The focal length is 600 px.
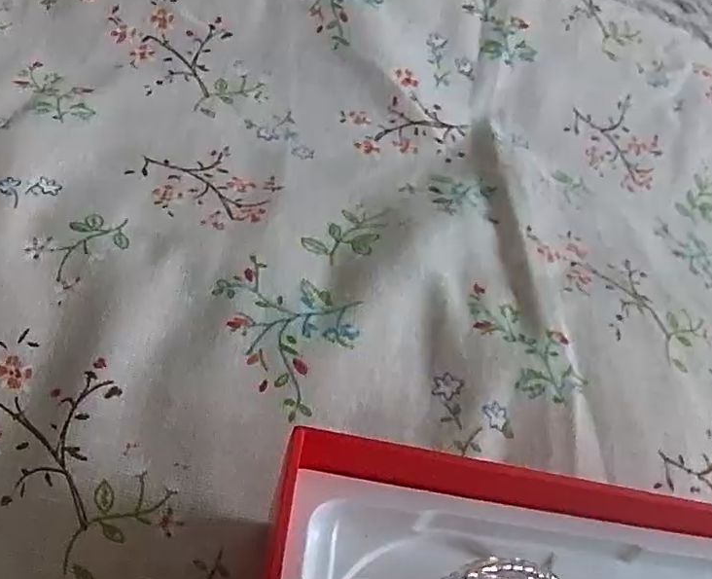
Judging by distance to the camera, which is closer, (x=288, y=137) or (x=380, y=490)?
(x=380, y=490)

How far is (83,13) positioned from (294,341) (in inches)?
8.35

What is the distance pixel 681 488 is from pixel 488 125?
19.4cm

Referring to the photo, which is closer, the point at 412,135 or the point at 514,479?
the point at 514,479

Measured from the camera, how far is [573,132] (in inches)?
13.78

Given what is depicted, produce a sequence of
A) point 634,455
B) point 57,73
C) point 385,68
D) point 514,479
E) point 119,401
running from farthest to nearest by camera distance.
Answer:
point 385,68 > point 57,73 > point 634,455 > point 119,401 > point 514,479

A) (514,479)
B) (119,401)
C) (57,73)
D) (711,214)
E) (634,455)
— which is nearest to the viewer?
(514,479)

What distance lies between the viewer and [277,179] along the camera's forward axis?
275 mm

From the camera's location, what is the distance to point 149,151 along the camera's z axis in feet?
0.88

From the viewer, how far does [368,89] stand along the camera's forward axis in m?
0.33

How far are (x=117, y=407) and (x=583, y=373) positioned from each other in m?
0.15

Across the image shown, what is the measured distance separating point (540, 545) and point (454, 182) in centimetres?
18.0

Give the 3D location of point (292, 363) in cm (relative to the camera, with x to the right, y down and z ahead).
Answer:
(-1.9, 2.1, 20.9)

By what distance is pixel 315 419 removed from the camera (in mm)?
200

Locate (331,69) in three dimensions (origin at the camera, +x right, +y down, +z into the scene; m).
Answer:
(-0.013, -0.103, 0.325)

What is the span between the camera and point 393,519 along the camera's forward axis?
150 mm

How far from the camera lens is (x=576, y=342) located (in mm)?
243

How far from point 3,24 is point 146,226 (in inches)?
6.56

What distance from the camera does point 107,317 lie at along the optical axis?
204mm

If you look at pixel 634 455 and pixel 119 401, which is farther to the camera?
pixel 634 455

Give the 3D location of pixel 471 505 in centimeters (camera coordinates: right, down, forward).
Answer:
(2.6, 4.8, 15.4)

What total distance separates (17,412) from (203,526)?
2.40 inches

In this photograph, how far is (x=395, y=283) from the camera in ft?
0.79
